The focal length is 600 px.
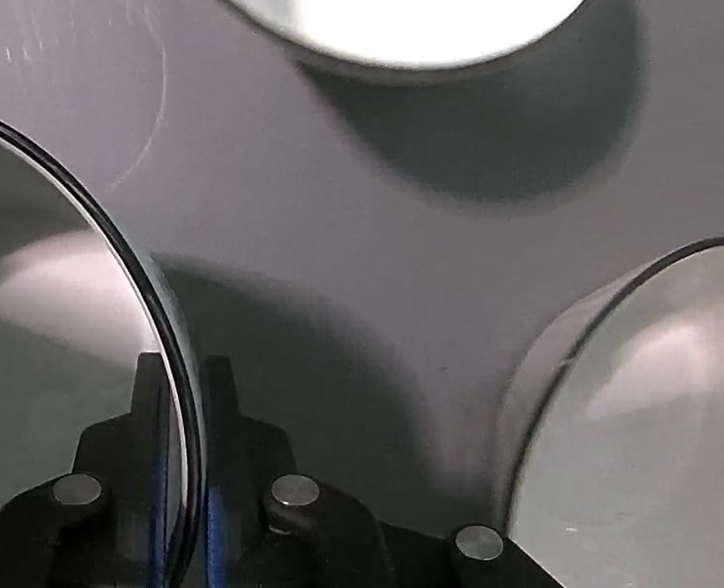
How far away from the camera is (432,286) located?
0.195 m

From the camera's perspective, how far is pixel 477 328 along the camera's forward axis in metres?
0.198

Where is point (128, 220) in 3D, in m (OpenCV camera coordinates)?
(-0.076, -0.024, 0.186)

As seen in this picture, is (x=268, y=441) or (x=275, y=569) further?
(x=268, y=441)

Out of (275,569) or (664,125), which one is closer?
(275,569)

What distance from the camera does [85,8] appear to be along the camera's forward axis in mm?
177

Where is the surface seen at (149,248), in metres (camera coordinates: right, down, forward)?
(-0.069, -0.015, 0.187)

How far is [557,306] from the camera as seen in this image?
0.654ft

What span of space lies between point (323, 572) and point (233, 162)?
14.5 cm

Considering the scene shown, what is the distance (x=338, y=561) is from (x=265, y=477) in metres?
0.021

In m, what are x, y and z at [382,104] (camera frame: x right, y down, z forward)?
(0.008, -0.060, 0.188)

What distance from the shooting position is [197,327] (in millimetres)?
191

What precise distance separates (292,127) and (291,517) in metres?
0.138

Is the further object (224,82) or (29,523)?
(224,82)

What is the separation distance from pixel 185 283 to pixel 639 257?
0.159 meters

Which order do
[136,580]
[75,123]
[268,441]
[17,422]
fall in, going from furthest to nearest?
[75,123], [17,422], [268,441], [136,580]

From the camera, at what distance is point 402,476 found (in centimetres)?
20.1

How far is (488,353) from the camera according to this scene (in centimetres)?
19.9

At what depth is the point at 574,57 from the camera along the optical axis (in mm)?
191

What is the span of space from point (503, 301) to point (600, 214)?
46 mm

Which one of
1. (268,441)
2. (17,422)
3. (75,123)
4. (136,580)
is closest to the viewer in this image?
(136,580)

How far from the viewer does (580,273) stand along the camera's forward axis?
19.9 centimetres

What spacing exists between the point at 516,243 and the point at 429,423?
6.5cm
